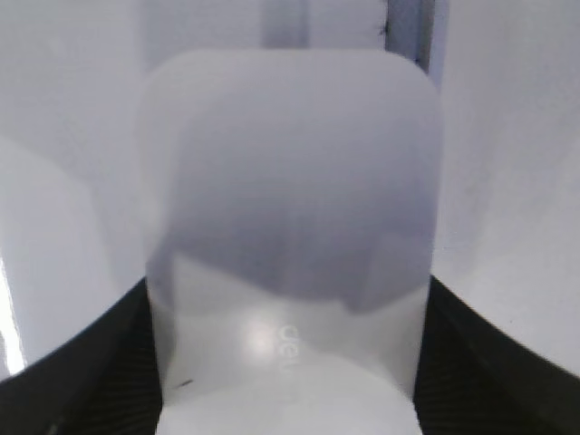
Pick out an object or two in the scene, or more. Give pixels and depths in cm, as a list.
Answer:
- eraser [291,207]: 9.3 cm

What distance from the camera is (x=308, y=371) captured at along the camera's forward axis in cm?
10.5

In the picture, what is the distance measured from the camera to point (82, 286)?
0.163m

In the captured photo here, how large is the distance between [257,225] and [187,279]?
20mm

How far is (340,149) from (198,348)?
0.182 ft

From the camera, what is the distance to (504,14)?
0.142 metres

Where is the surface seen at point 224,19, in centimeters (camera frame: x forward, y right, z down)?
(13.5, -2.0, -5.5)

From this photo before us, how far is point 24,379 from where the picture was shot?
0.233ft

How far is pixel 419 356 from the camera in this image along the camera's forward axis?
0.101 m

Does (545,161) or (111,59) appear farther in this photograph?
(545,161)

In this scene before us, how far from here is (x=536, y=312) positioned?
182 mm

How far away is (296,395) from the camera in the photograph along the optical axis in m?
0.106

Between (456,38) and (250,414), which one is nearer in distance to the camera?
(250,414)

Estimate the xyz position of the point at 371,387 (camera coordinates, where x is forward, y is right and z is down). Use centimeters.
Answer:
(10.7, 1.9, 4.4)

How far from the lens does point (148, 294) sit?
0.099 m

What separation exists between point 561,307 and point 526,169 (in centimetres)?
6.4

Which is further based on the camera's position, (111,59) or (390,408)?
(111,59)
